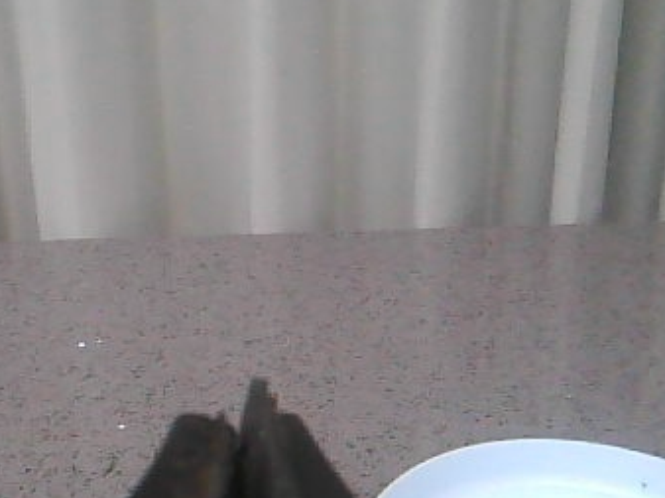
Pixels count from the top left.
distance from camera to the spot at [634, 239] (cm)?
75.8 cm
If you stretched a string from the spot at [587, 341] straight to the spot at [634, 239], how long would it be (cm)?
17.7 cm
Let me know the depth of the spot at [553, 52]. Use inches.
29.6 in
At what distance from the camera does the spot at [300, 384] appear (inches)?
22.1 in
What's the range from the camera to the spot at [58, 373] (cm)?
57.5 cm
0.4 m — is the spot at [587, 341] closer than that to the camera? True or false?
false
